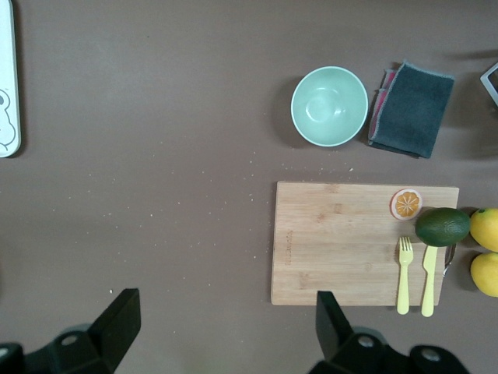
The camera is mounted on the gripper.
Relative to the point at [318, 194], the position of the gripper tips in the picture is lower.
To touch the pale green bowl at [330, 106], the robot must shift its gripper 14.5 centimetres to the right, 15.5 centimetres up and 35.2 centimetres forward.
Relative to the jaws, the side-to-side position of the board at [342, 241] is 18.1 centimetres to the right.
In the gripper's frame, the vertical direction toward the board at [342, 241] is down.
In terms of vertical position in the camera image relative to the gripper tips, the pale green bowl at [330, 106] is further up.
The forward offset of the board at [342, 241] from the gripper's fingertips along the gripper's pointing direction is 37.5 centimetres.
